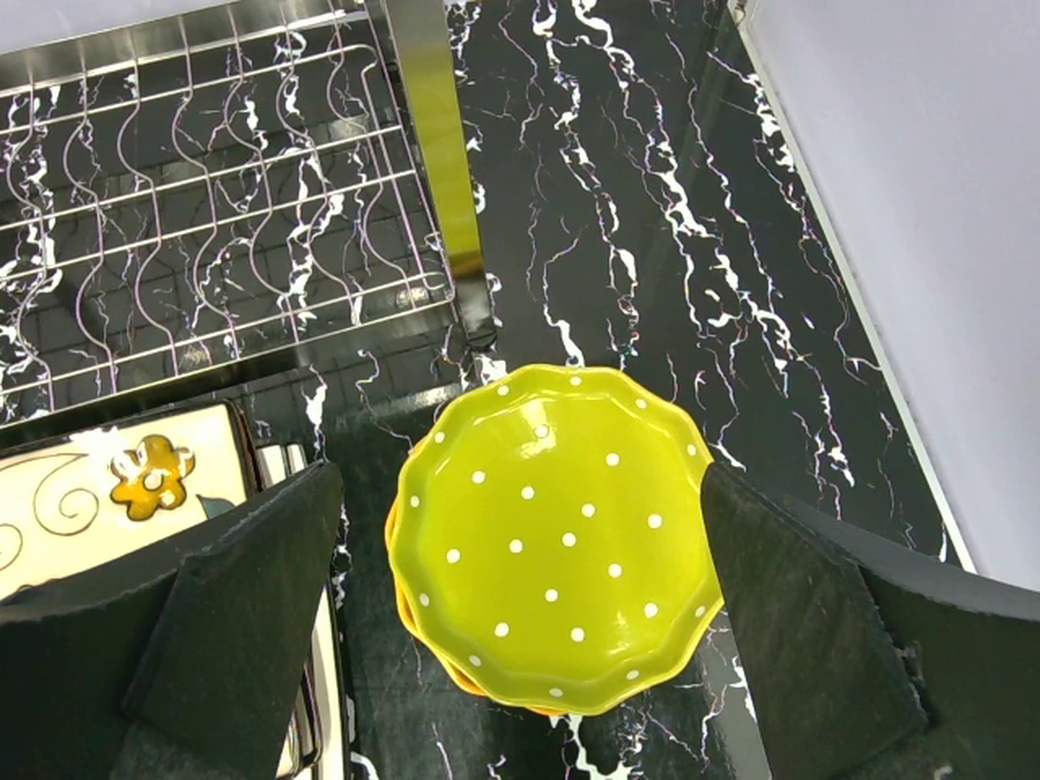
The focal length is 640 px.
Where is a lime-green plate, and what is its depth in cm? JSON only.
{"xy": [550, 561], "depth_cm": 36.9}
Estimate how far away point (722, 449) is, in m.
0.418
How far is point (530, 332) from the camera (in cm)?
44.7
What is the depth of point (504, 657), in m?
0.355
